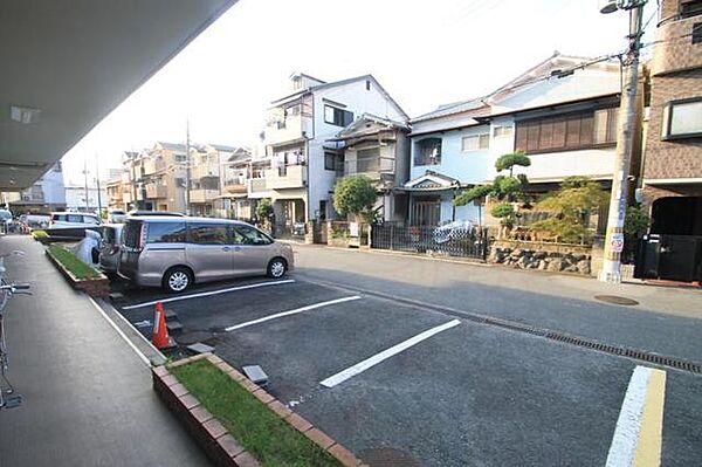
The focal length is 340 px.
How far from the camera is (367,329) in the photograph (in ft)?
16.9

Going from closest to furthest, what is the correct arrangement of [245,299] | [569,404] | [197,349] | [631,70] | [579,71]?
[569,404], [197,349], [245,299], [631,70], [579,71]

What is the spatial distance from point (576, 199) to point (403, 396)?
362 inches

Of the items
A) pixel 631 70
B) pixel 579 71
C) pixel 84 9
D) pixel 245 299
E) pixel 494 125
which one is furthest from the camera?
pixel 494 125

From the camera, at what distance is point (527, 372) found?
386 centimetres

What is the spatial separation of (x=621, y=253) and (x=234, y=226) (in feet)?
33.9

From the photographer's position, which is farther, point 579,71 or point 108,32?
point 579,71

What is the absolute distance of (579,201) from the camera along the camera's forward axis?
9.71 metres

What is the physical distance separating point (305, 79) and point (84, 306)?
823 inches

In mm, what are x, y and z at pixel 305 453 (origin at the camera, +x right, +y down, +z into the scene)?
(-271, 1322, 2018)

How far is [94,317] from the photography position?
490 cm

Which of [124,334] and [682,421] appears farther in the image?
[124,334]

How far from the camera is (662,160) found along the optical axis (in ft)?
32.0

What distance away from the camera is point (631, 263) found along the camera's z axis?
9.19 metres

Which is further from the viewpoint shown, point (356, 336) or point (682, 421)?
point (356, 336)

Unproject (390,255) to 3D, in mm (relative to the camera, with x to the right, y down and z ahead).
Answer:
(1613, 915, 13812)

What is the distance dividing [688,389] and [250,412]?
177 inches

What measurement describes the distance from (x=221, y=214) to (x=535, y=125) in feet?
89.6

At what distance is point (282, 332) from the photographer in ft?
16.2

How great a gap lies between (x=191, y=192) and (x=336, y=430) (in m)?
36.0

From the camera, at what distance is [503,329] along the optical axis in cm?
528

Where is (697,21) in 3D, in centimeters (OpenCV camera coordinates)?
(944, -576, 913)

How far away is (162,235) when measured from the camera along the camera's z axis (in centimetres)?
701
